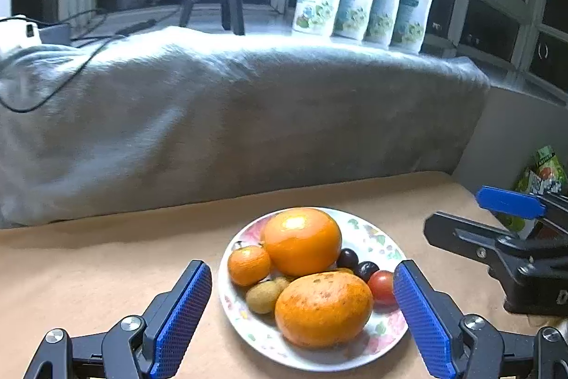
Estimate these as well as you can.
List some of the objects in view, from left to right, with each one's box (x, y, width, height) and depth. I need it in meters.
floral plate: [218, 208, 190, 164]; 0.221 m
large orange fruit: [227, 246, 44, 41]; 0.226 m
large orange fruit: [262, 208, 79, 69]; 0.244 m
large orange fruit: [275, 271, 98, 77]; 0.180 m
red tomato: [368, 270, 28, 34]; 0.236 m

